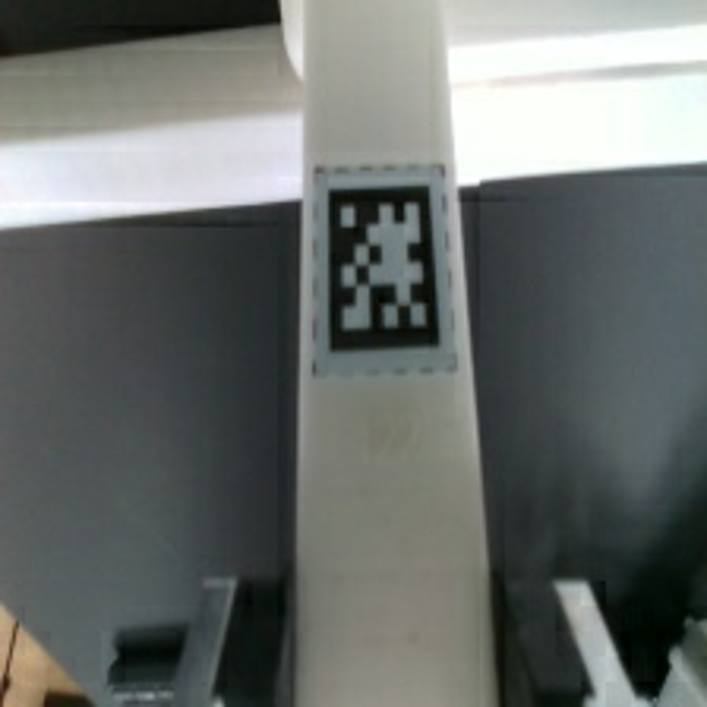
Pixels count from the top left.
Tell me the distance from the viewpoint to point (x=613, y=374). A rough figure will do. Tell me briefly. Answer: About 27 cm.
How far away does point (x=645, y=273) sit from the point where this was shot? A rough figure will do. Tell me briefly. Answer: Around 23 cm.
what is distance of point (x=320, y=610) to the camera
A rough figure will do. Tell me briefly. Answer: Estimated at 7 cm.
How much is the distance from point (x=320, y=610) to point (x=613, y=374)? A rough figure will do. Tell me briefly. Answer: About 24 cm, straight-line.
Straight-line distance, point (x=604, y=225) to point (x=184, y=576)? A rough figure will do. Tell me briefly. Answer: About 31 cm, straight-line.
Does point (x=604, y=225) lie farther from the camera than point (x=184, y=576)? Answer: no
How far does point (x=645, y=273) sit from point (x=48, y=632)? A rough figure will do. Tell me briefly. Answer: 47 cm
